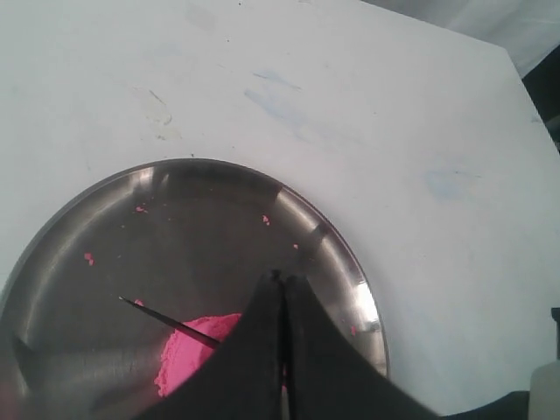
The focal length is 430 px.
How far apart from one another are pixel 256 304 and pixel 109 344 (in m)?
0.200

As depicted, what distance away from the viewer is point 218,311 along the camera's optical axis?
11.88 inches

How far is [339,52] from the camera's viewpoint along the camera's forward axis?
1.754 feet

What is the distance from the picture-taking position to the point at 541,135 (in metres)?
0.723

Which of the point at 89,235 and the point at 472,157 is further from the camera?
the point at 472,157

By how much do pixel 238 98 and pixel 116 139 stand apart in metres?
0.129

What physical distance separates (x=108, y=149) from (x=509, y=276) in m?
0.443

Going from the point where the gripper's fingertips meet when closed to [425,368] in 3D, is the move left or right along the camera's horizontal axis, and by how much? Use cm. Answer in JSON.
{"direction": "right", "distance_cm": 12.3}

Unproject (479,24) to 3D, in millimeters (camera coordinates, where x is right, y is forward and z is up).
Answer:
(374, 813, 310)

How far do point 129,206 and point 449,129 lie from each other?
1.448ft

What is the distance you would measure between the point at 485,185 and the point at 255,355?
1.811 ft

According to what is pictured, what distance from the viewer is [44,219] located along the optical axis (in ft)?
0.908

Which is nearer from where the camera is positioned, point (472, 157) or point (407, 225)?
point (407, 225)

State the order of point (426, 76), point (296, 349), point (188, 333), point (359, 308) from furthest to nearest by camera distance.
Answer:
point (426, 76), point (359, 308), point (188, 333), point (296, 349)

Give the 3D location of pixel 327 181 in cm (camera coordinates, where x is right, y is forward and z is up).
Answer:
(4.7, 41.9, 0.9)

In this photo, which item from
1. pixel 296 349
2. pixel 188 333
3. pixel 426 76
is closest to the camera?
pixel 296 349

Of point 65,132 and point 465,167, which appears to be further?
point 465,167

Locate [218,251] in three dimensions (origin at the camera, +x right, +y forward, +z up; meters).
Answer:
(-0.046, 0.323, -0.046)

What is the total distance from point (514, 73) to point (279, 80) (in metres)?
0.554

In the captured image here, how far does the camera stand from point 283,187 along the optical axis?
1.200 ft

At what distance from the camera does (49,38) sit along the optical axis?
1.126 ft

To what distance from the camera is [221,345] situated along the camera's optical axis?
0.082 metres

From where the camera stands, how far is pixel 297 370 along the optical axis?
0.074 meters

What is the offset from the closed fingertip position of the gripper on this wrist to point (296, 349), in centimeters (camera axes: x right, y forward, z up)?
(0.2, -3.9, 0.2)

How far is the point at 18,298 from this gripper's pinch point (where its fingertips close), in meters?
0.191

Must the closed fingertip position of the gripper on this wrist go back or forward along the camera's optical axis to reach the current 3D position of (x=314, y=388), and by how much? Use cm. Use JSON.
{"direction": "back", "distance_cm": 5.3}

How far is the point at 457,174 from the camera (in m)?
0.538
